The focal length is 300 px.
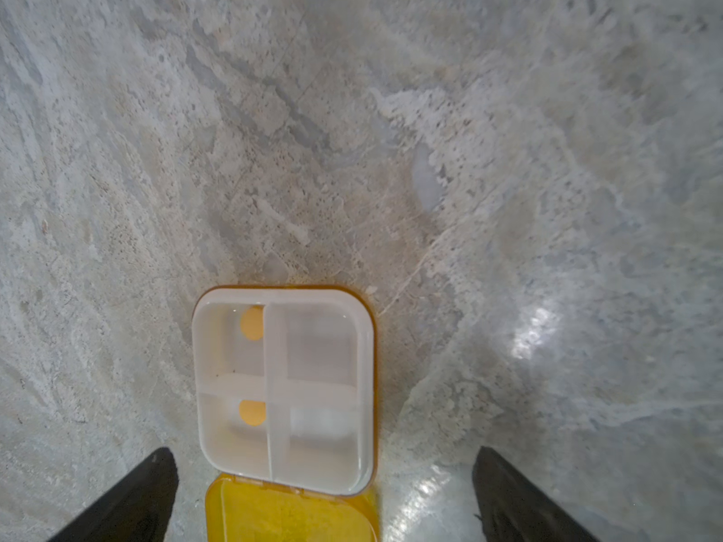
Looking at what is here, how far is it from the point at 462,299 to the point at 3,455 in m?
0.271

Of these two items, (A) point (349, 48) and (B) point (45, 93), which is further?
(B) point (45, 93)

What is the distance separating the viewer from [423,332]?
10.9 cm

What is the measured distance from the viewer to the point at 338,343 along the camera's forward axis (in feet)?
0.373

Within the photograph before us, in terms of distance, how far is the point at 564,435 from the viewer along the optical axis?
105mm

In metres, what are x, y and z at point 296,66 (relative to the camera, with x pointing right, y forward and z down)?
(-0.024, 0.111, -0.069)

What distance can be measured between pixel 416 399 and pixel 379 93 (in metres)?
0.100

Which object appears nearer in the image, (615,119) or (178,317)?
(615,119)

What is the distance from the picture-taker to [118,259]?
128mm

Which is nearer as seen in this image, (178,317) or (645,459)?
(645,459)

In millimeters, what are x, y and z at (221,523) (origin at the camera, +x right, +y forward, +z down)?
(-62, 122, 105)

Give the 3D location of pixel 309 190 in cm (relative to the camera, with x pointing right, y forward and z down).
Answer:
(-2.0, 11.3, -2.7)

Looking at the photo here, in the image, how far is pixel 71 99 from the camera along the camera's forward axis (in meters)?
0.127

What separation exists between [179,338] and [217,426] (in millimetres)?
40

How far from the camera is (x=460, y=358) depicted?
10.8 centimetres

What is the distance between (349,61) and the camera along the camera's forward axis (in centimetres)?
10.9

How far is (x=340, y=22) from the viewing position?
108 mm

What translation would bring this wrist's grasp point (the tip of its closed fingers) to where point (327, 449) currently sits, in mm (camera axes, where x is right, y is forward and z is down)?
(-1, 23, 9)

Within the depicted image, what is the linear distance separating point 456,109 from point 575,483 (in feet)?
0.388

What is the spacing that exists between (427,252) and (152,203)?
11.7 centimetres

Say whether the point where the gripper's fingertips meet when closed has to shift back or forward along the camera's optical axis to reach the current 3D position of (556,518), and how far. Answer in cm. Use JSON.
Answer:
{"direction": "back", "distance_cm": 2.2}

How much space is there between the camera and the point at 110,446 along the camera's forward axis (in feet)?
0.444

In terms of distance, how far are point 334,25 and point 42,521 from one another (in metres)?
0.284

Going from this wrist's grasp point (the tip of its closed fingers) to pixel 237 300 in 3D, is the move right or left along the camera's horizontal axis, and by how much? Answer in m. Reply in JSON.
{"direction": "left", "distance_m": 0.038}

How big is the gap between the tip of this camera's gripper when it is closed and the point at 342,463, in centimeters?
2.5
